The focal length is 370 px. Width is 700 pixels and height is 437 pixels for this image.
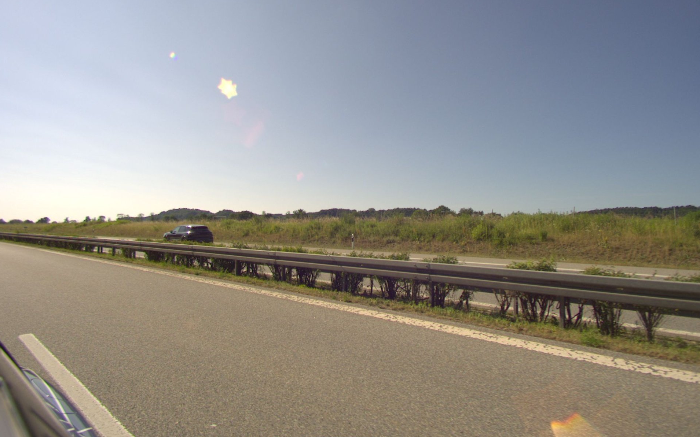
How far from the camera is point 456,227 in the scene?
84.1ft

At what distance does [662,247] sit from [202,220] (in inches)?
1980

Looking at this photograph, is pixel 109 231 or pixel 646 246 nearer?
pixel 646 246

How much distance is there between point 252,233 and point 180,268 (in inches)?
1105

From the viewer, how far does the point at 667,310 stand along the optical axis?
4.48 metres

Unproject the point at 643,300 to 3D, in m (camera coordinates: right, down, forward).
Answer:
(3.37, 0.92, 4.25)

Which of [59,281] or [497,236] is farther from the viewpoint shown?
[497,236]

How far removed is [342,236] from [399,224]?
479cm

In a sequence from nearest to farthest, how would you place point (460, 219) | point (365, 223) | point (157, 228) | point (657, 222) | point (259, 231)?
point (657, 222) → point (460, 219) → point (365, 223) → point (259, 231) → point (157, 228)

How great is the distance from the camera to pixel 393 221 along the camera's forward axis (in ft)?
100

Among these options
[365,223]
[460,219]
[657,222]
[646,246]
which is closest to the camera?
[646,246]

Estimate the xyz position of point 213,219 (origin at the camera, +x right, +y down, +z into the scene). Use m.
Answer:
(-18.86, 0.14, 50.21)

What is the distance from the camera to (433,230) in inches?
1048

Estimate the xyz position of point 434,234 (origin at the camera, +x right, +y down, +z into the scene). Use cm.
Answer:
(602, 115, 2608)

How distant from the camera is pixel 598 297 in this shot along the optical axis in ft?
14.8

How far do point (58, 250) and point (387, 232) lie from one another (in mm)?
20981

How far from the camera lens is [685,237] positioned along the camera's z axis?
60.1ft

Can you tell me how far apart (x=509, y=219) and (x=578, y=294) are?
887 inches

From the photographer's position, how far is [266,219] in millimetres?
43029

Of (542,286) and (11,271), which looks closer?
(542,286)

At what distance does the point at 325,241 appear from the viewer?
31134mm

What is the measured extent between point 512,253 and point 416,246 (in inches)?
244

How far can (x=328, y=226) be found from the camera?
32139mm
